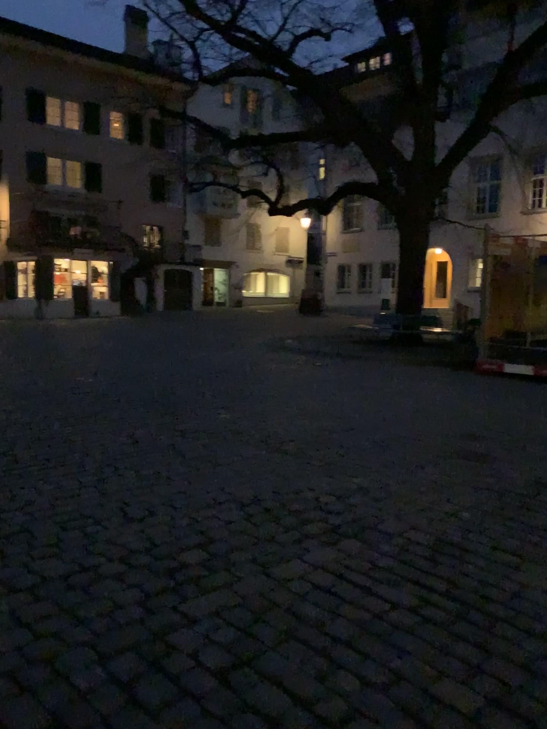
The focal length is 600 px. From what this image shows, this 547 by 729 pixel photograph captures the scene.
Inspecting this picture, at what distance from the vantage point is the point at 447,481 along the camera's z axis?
4293mm

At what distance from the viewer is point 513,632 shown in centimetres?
244

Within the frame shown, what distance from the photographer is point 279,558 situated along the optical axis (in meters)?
3.03

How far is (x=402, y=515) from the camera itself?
3629mm

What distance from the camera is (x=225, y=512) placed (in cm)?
361

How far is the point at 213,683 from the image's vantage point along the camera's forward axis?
2070 mm

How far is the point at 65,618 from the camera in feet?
8.00

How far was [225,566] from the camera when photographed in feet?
9.57

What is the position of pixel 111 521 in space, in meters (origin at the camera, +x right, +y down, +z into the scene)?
(-0.91, 0.93, 3.41)

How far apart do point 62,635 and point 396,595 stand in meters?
1.41

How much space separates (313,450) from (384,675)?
2849mm

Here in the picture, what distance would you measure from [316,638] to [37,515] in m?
1.89

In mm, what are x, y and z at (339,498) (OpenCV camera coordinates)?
(429, 914, 3889)

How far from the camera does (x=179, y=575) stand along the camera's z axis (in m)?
2.82

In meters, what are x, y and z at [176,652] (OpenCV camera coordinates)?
(-0.36, 1.10, 2.24)
